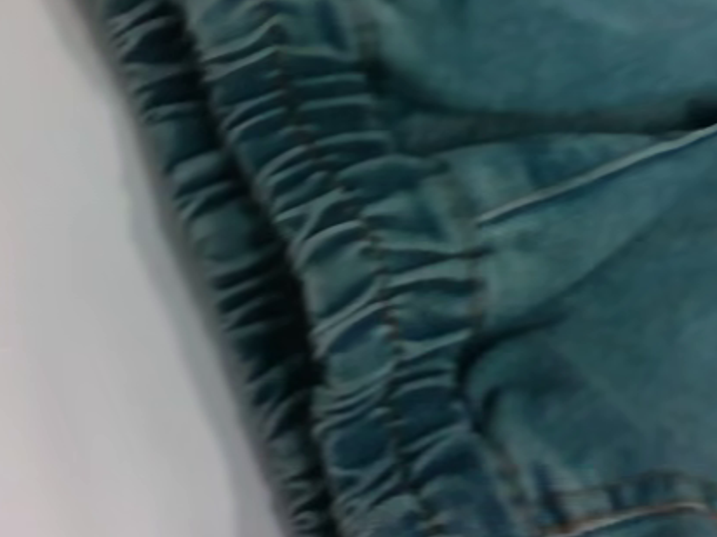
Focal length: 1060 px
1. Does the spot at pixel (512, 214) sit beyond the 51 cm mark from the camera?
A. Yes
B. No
B.
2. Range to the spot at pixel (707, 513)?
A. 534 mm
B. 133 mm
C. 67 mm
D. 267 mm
D.
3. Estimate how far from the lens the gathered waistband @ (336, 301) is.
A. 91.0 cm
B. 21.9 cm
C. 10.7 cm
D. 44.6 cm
B.
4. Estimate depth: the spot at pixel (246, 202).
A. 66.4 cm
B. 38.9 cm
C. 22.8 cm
C.
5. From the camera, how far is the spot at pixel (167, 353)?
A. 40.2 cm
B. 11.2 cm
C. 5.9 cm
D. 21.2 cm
D.
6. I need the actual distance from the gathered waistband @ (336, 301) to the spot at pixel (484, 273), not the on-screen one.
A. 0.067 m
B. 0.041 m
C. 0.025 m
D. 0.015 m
B.
